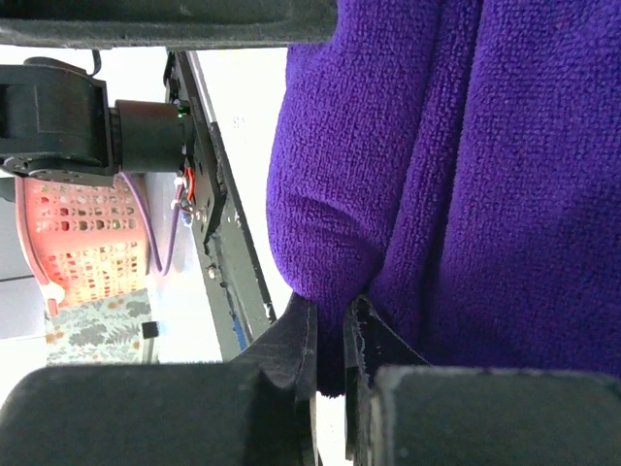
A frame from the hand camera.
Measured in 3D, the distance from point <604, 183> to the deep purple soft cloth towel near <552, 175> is 10 mm.
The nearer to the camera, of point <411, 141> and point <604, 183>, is point <604, 183>.
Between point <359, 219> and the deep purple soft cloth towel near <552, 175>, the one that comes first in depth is the deep purple soft cloth towel near <552, 175>.
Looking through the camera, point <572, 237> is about 81 mm away.
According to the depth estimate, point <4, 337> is 2076 mm from the camera.
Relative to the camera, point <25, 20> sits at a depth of 89 mm.
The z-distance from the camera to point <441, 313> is 109 mm.
